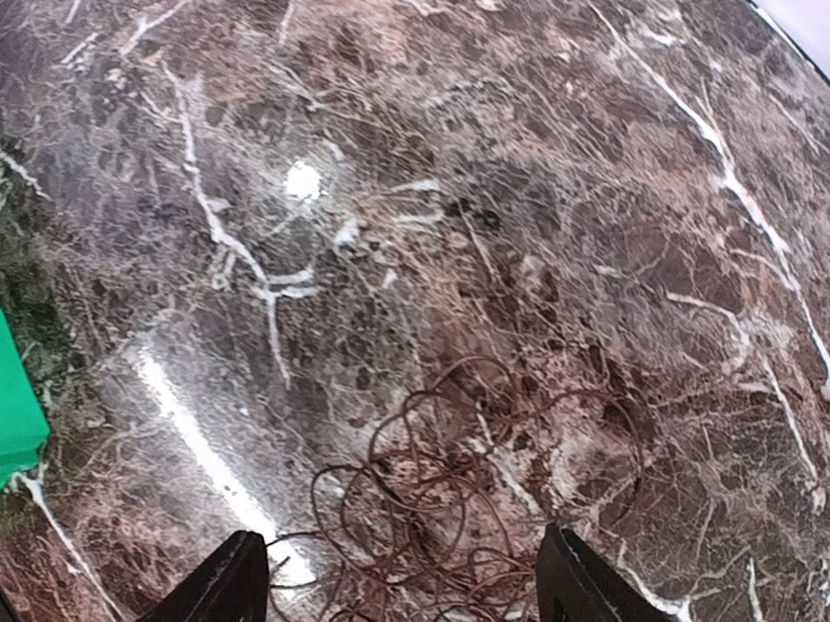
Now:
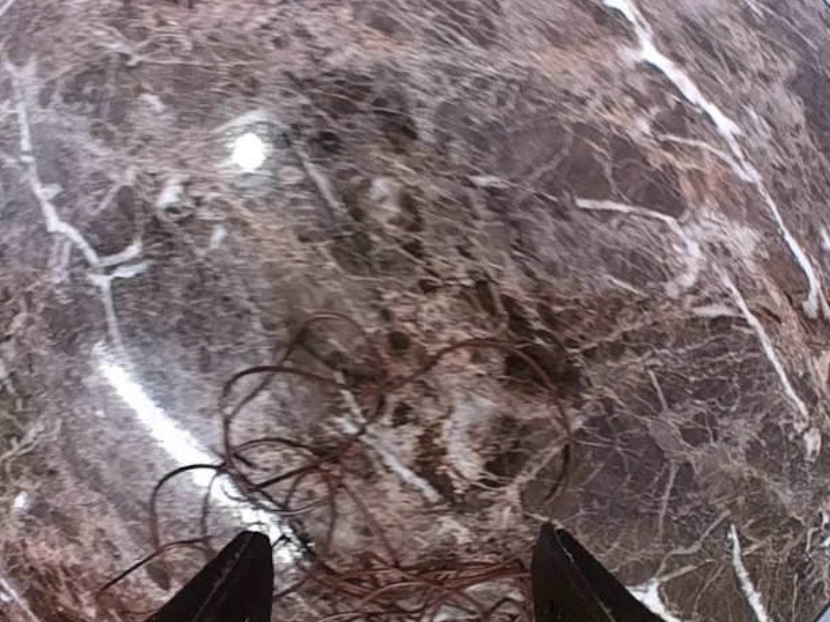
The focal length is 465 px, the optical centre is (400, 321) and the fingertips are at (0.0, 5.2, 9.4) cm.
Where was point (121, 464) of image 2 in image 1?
[256, 459]
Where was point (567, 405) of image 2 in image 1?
[643, 447]
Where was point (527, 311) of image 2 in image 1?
[623, 373]
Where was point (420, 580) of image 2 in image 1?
[511, 579]
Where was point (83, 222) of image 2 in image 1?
[251, 240]
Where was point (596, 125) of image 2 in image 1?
[687, 236]
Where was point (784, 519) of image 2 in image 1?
[791, 560]
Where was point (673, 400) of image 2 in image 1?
[718, 452]
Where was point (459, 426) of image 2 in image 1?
[563, 455]
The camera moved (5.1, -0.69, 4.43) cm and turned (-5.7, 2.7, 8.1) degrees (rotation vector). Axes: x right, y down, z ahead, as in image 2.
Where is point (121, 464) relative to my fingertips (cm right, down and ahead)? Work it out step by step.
Same point in image 1: (256, 459)
Lens distortion: too large to triangulate
Depth ~ 17.2 cm
Right of the camera ~ -12.2 cm
Down from the camera ~ 6.3 cm
From the fingertips = (right, down, depth) - fingertips = (-12.2, 6.3, 17.2) - (0.0, 5.2, 9.4) = (-12.2, 1.1, 7.8) cm
Would the fingertips close on that exact spot? no
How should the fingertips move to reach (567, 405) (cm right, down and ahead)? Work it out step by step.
Same point in image 1: (643, 447)
Lens distortion: too large to triangulate
Depth ~ 15.9 cm
Right of the camera ~ 6.1 cm
Down from the camera ~ 3.0 cm
From the fingertips = (right, down, depth) - fingertips = (6.1, 3.0, 15.9) - (0.0, 5.2, 9.4) = (6.1, -2.2, 6.5) cm
Would the fingertips close on that exact spot? no
